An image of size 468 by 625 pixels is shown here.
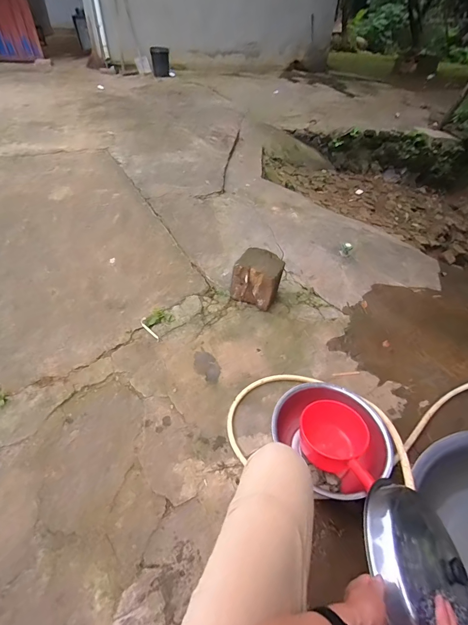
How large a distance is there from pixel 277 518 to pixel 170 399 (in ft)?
2.484

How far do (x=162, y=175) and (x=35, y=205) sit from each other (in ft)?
2.922

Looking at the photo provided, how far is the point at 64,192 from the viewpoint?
6.904 ft

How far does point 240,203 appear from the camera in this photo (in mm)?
2223

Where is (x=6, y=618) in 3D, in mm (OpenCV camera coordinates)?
(-503, 675, 717)

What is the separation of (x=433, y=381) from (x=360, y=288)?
0.589 metres

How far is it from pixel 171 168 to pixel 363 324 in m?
1.871

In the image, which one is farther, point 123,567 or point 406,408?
point 406,408

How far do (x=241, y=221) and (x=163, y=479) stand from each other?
1545 mm

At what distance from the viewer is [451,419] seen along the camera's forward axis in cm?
117.7

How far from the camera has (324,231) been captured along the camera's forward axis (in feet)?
6.777

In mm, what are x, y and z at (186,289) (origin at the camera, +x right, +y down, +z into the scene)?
(-225, -106, 1528)

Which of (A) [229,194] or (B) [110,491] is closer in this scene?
(B) [110,491]

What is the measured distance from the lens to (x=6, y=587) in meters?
0.756

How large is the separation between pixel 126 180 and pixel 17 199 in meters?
0.689

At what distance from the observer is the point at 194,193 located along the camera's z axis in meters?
2.261

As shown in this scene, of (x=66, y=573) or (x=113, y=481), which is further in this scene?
(x=113, y=481)

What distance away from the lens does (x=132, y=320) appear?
1393mm

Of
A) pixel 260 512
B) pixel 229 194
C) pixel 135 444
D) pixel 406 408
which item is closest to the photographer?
pixel 260 512

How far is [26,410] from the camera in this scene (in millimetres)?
1082

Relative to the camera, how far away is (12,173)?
214.0 cm

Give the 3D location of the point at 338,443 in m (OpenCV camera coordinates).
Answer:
(0.335, 0.419, 1.042)

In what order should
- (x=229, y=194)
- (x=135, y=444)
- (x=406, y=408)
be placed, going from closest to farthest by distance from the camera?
(x=135, y=444)
(x=406, y=408)
(x=229, y=194)
